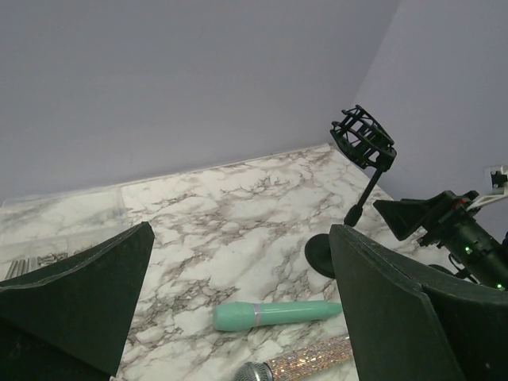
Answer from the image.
Relative to the end effector, the silver microphone falls on the right.
The fingertips would draw level with the silver microphone after a forward move of two centimetres.
